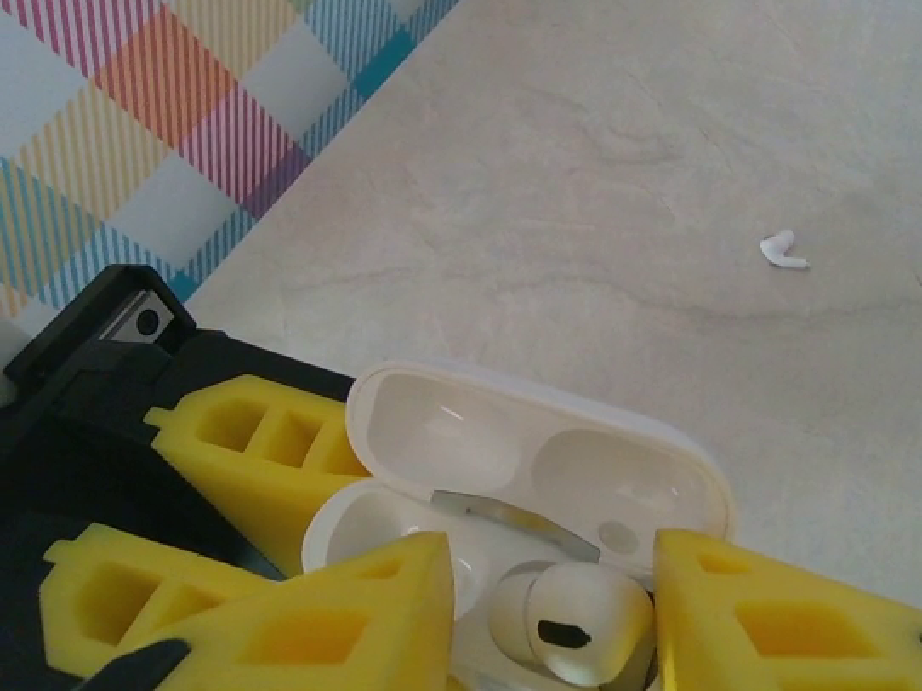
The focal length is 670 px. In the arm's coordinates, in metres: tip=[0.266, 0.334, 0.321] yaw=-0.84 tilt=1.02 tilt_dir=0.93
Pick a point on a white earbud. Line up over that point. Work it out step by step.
White earbud: pixel (570, 625)
Going straight down, the gripper lands at: (547, 567)
Gap right in the image ≈ 0.004 m
Gap up in the image ≈ -0.008 m
Image right, in the arm's axes = (cos(yaw), sin(yaw)) = (cos(-0.84), sin(-0.84)) = (0.667, -0.745)
Image up, in the arm's axes = (-sin(yaw), cos(yaw)) = (0.745, 0.667)
Move = gap right × image right + gap up × image up = 0.004 × (0.667, -0.745) + (-0.008) × (0.745, 0.667) = (-0.003, -0.008) m
Target = tip + move = (0.266, 0.334) + (-0.003, -0.008) = (0.263, 0.326) m
Length of the move = √((-0.003)² + (-0.008)²) = 0.009 m
Already lined up (within 0.02 m)? 0.009 < 0.02, so yes
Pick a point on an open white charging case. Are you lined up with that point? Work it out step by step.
Open white charging case: pixel (529, 468)
Going straight down, the gripper lands at: (547, 567)
Gap right in the image ≈ -0.002 m
Gap up in the image ≈ 0.014 m
Image right, in the arm's axes = (cos(yaw), sin(yaw)) = (cos(-0.84), sin(-0.84)) = (0.667, -0.745)
Image up, in the arm's axes = (-sin(yaw), cos(yaw)) = (0.745, 0.667)
Move = gap right × image right + gap up × image up = -0.002 × (0.667, -0.745) + 0.014 × (0.745, 0.667) = (0.009, 0.011) m
Target = tip + move = (0.266, 0.334) + (0.009, 0.011) = (0.275, 0.345) m
Length of the move = √(0.009² + 0.011²) = 0.014 m
Lined up (within 0.02 m)? 0.014 < 0.02, so yes
